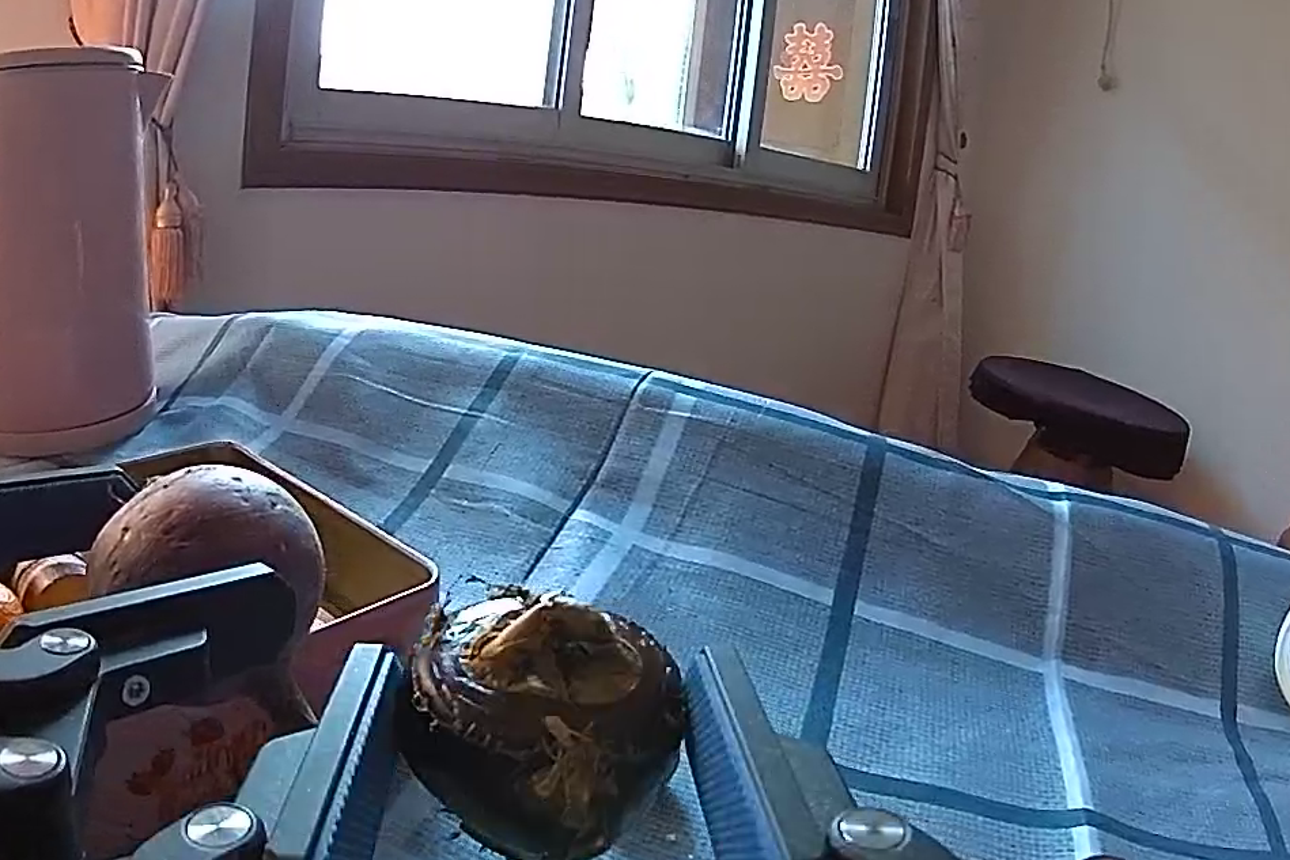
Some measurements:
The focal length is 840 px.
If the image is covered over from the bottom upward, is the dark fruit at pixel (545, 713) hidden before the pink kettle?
yes
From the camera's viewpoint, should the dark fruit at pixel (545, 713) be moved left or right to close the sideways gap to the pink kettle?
left
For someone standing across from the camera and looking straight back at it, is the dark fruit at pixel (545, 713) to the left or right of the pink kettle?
left
